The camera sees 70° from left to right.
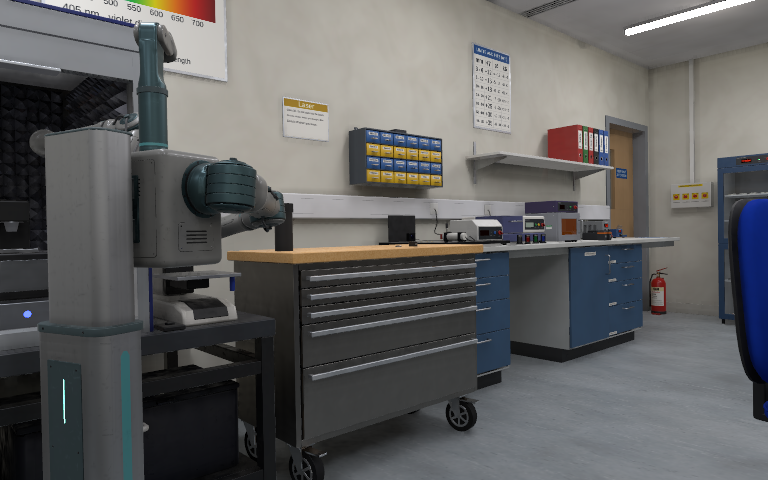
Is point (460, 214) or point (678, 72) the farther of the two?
point (678, 72)

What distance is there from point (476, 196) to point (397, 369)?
7.299 ft

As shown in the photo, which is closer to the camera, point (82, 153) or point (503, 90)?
point (82, 153)

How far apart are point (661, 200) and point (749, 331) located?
205.63 inches

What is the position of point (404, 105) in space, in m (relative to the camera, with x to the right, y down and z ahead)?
(0.138, -0.907, 3.712)

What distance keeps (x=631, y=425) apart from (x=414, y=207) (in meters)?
1.82

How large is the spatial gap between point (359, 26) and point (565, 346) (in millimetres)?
2557

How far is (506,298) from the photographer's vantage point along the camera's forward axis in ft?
11.03

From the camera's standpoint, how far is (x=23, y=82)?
2135 mm

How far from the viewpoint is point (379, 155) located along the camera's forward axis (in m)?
3.35

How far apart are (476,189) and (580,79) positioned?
193.8cm

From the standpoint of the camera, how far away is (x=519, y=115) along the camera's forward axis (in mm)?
4593

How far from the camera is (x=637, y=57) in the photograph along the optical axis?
228.66 inches

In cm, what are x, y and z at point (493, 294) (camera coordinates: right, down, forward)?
(64.6, 32.1, 324.7)

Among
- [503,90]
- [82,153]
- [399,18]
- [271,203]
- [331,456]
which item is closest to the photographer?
[82,153]

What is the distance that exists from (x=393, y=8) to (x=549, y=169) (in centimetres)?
208.8

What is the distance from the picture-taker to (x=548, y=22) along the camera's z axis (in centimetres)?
478.2

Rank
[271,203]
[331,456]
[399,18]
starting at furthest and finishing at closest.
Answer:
1. [399,18]
2. [331,456]
3. [271,203]

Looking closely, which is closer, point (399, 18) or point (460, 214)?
point (399, 18)

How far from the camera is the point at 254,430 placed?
2.26 m

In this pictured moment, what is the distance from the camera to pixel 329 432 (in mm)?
2060

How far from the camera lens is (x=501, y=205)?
4.34m

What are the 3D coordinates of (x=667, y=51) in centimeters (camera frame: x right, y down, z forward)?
(289.8, -192.7, 562.8)
